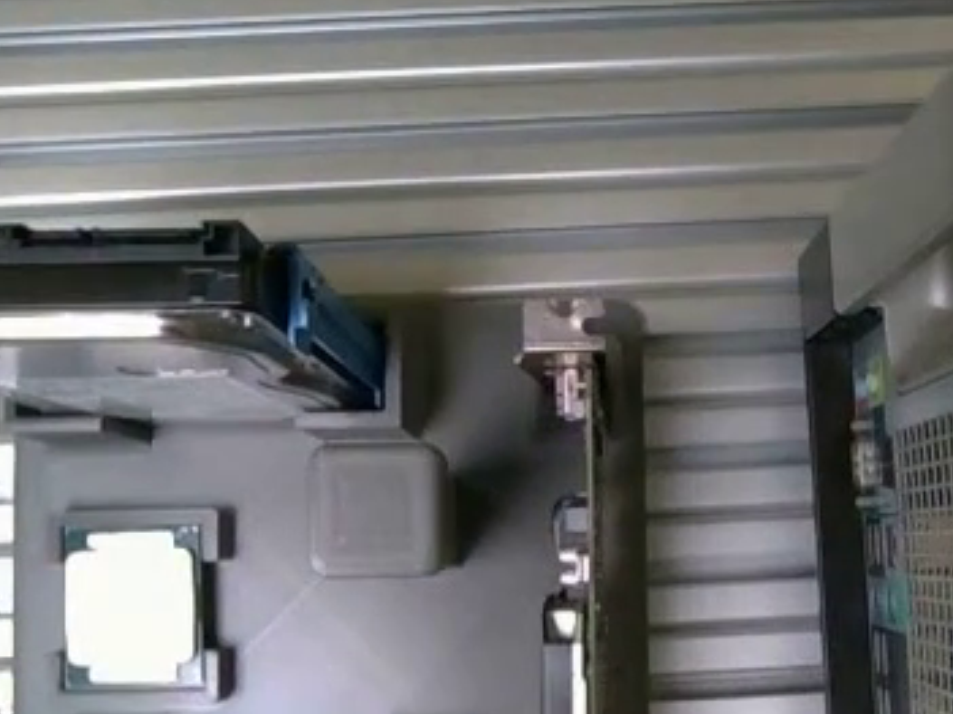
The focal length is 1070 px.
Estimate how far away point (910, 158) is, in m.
0.249
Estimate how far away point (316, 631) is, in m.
0.367
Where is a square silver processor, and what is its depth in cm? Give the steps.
Location: (137, 590)
Edge pixels: (141, 514), (141, 690)
Apparent size = 690 - 514 = 176 px
Physical size ≈ 5.9 cm
Depth = focal length × physical size / apparent size = 1070 × 5.9 / 176 = 35.9 cm
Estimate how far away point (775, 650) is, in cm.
37.5
